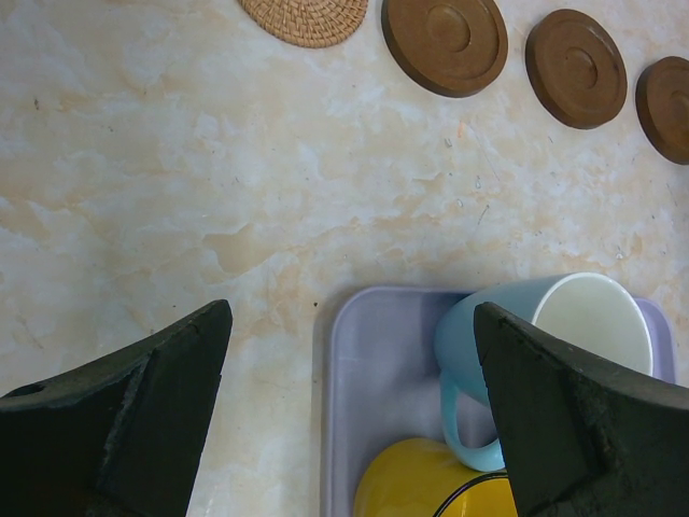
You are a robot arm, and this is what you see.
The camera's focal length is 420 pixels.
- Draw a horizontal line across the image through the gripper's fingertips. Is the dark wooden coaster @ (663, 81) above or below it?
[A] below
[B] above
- B
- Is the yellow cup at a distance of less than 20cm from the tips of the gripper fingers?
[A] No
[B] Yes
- B
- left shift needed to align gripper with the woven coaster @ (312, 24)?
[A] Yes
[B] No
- A
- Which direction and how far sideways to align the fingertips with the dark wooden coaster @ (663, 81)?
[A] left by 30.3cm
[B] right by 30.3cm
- B
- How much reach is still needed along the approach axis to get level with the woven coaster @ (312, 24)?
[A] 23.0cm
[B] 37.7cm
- A
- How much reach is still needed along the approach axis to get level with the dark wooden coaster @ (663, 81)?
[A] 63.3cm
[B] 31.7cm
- B
